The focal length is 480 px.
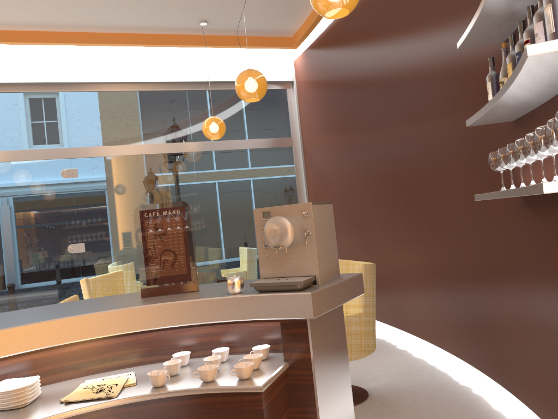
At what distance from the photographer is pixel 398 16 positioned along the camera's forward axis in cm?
450

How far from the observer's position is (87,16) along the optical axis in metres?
5.68

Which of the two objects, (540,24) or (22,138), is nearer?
(540,24)

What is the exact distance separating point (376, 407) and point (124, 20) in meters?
5.14

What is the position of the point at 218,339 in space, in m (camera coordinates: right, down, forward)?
(-0.27, 0.57, 2.11)

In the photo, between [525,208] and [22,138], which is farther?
[22,138]

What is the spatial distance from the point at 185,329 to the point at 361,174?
3964 millimetres

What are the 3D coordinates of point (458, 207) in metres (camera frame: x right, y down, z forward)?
(1.38, -0.02, 3.71)

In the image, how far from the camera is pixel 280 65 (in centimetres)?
738

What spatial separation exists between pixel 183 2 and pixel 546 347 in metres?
5.02

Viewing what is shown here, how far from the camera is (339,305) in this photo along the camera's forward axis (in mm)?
1993

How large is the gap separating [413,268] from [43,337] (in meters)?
3.64

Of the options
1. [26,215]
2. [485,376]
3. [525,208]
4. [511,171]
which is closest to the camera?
[511,171]

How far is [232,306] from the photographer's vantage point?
192cm

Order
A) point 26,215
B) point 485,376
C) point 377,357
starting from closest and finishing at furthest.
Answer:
point 485,376 < point 377,357 < point 26,215

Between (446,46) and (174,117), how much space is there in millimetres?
4285

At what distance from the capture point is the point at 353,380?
4.01 meters

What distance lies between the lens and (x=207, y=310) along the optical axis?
6.34 feet

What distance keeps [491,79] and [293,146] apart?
5.00 meters

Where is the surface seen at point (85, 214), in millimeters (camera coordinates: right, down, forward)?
(-2593, 62, 6468)

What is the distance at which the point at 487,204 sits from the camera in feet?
10.5

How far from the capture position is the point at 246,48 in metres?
6.91

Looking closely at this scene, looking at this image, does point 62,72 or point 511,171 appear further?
point 62,72
